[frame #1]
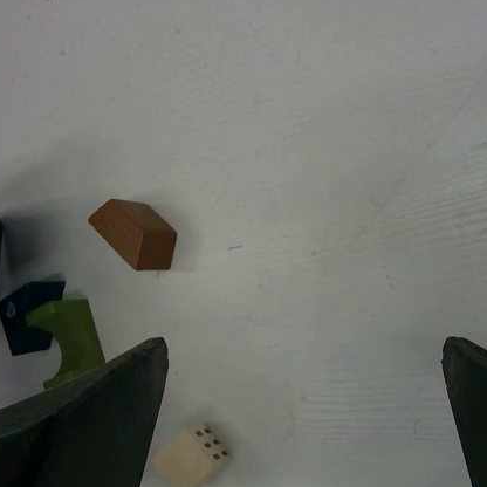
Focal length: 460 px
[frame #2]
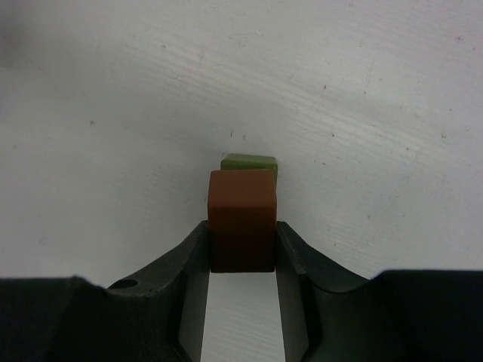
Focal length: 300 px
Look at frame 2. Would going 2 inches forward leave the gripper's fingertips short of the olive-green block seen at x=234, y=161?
no
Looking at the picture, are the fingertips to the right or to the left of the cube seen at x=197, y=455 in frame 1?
right
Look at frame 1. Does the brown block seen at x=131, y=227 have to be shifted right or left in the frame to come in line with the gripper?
right
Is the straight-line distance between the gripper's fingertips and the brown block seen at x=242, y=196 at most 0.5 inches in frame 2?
no
